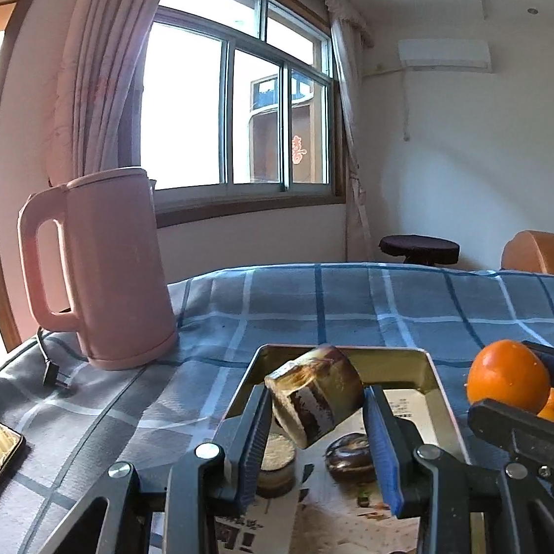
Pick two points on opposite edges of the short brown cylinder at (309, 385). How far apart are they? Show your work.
Actual size ≈ 3.0 cm
Edge pixels: (292, 360), (337, 425)
Apparent size = sqrt((337 - 292)^2 + (425 - 360)^2) = 79 px
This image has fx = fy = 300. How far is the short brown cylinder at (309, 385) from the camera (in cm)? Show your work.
Distance from the camera = focal length * actual size / apparent size = 300 * 3.0 / 79 = 11.4 cm
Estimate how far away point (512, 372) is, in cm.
9.3
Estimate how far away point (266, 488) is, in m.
0.162
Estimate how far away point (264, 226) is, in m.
1.621
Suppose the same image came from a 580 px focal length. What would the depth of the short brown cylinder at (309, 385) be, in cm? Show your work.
Distance from the camera = focal length * actual size / apparent size = 580 * 3.0 / 79 = 22.0 cm
